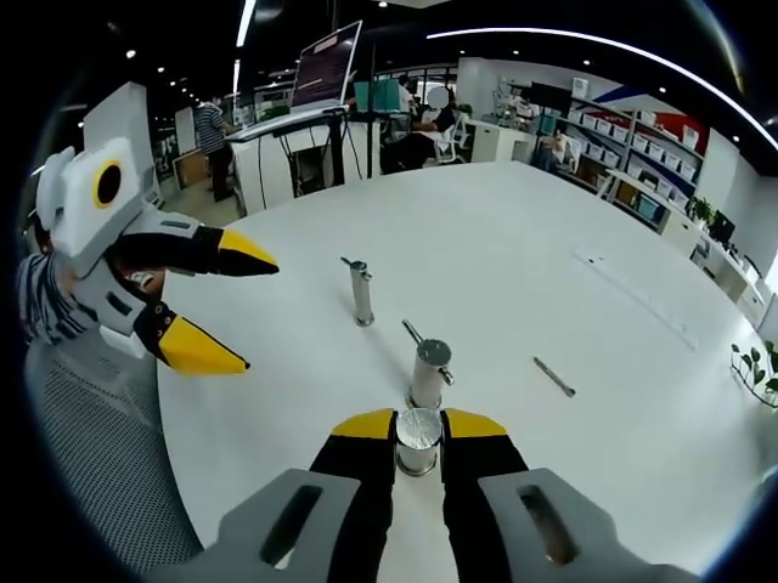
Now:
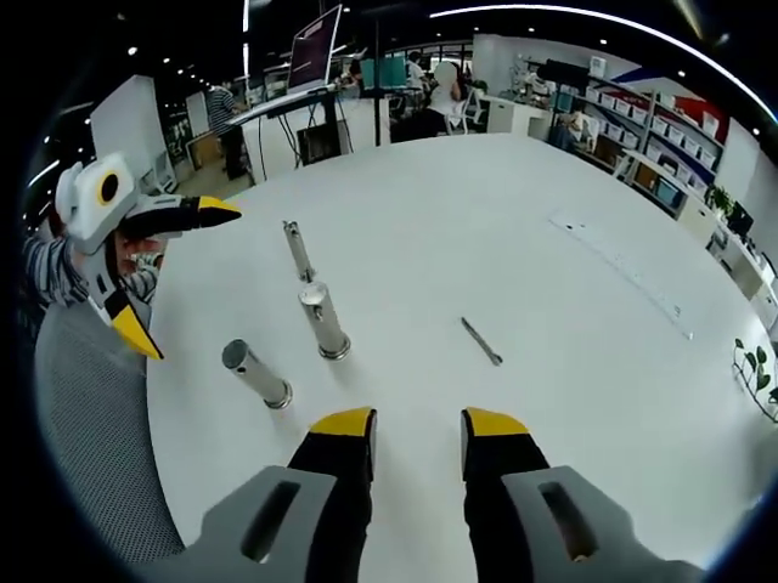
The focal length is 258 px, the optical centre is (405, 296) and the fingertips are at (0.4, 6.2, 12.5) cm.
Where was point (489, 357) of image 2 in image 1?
[562, 390]
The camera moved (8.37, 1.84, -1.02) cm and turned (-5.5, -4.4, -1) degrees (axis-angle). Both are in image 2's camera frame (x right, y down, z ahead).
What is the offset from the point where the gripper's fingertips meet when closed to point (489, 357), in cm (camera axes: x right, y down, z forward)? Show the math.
Match in image 1: (562, 390)
Lens distortion: too large to triangulate
Estimated depth ~ 19.3 cm
Right of the camera ~ 6.7 cm
Down from the camera ~ 4.9 cm
From the fingertips = (right, down, depth) - fingertips = (6.7, 4.9, 19.3) - (0.4, 6.2, 12.5) = (6.3, -1.3, 6.8) cm
Between the fingers? no
